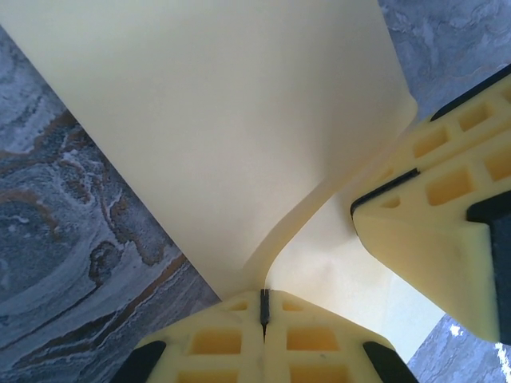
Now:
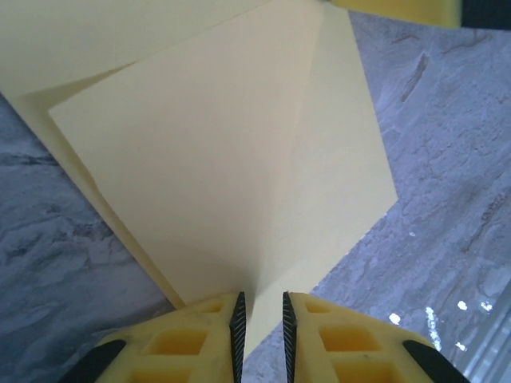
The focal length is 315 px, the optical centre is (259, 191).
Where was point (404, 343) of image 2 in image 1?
on the gripper
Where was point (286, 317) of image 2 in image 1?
on the gripper
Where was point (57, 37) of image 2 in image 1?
[241, 229]
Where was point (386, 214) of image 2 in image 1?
hidden
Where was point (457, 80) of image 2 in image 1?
out of view
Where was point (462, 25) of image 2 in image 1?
moved
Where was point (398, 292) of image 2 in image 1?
[478, 355]
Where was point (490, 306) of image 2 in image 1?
out of view
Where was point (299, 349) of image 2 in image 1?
on the gripper
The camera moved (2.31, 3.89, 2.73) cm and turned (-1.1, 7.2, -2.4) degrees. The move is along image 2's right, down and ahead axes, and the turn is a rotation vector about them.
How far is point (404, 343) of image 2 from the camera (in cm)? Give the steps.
In image 1: it moves with the camera, so can't triangulate
Depth by eye: about 6.0 cm
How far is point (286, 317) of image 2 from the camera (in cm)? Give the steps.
In image 1: it moves with the camera, so can't triangulate
Depth by eye: about 8.3 cm
